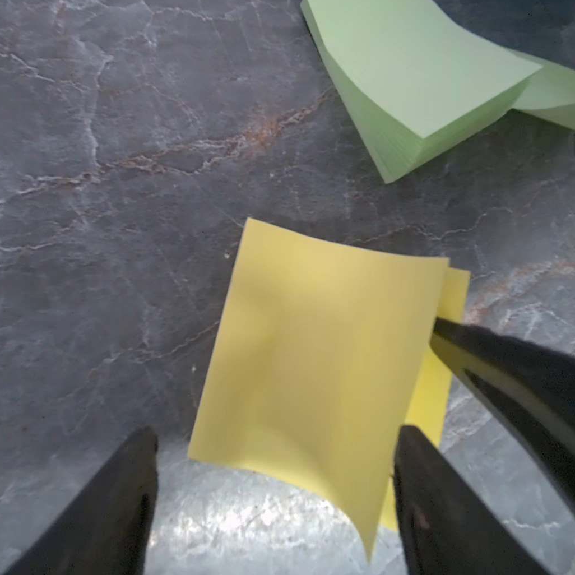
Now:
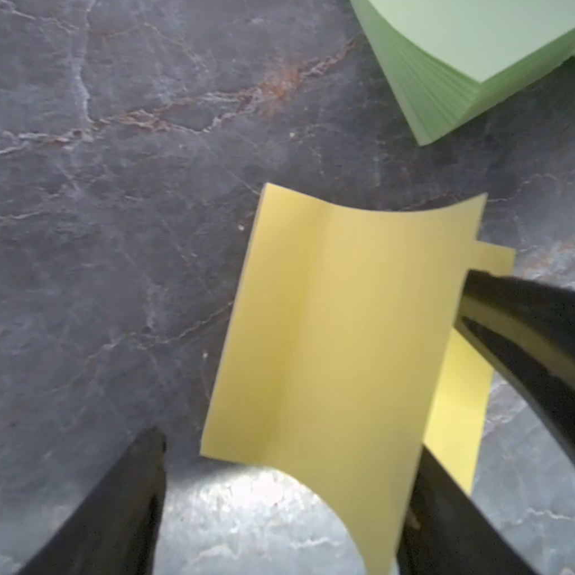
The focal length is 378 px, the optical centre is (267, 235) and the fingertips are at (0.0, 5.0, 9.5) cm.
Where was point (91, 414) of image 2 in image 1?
[92, 421]
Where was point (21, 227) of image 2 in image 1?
[36, 256]
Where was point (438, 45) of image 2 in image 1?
[391, 103]
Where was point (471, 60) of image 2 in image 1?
[415, 118]
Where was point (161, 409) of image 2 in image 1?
[154, 417]
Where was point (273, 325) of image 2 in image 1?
[254, 346]
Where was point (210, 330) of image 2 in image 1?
[198, 347]
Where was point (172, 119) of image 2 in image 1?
[168, 163]
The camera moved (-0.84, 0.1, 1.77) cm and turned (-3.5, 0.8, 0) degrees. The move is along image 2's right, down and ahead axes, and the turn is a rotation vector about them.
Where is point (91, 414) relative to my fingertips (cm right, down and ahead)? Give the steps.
Match in image 1: (92, 421)
Lens distortion: small, but non-square pixels can throw off triangulation
Depth ≈ 11.1 cm
Right of the camera ≈ -5.2 cm
Down from the camera ≈ 4.9 cm
From the fingertips = (right, down, depth) − fingertips = (-5.2, 4.9, 11.1) − (0.0, 5.0, 9.5) = (-5.2, -0.1, 1.6) cm
Would closing now pinch that exact spot? no
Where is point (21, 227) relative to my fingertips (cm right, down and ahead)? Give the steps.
Match in image 1: (36, 256)
Lens distortion: small
Corrected for the turn = (36, 256) rotated by (3.5, -0.8, 0) degrees = (29, 233)
Shift in x = 29 − 21 = 8 px, too small to triangulate
Depth ≈ 11.0 cm
Right of the camera = (x − centre x) × depth ÷ focal length = (21 − 267) × 11.0 ÷ 378 = -7.2 cm
Down from the camera = (y − centre y) × depth ÷ focal length = (227 − 235) × 11.0 ÷ 378 = -0.2 cm
From the fingertips = (right, down, depth) − fingertips = (-7.2, -0.2, 11.0) − (0.0, 5.0, 9.5) = (-7.2, -5.2, 1.5) cm
Would closing now pinch that exact spot? no
